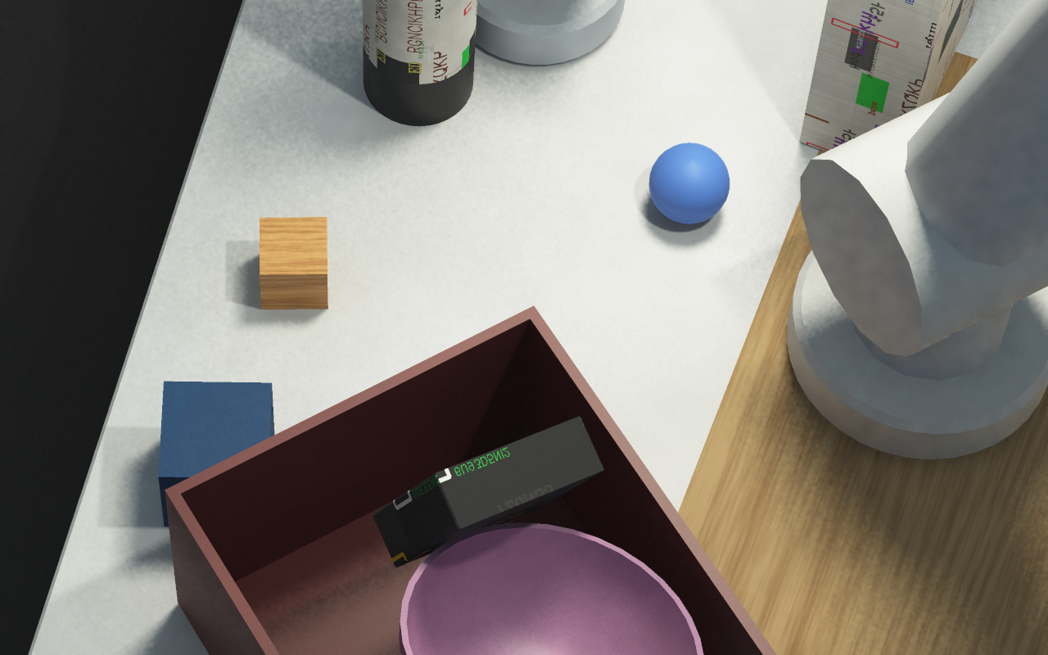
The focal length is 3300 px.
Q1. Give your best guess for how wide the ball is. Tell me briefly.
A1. That'd be about 0.04 m.

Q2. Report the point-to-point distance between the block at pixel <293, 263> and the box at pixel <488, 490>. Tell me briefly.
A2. Looks like 0.25 m.

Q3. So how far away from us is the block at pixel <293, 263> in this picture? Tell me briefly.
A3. 1.69 m.

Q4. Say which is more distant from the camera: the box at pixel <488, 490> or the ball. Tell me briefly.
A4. Looks like the ball.

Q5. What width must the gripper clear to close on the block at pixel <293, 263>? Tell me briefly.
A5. 0.03 m

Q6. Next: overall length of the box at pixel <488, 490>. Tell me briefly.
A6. I make the box at pixel <488, 490> about 0.11 m.

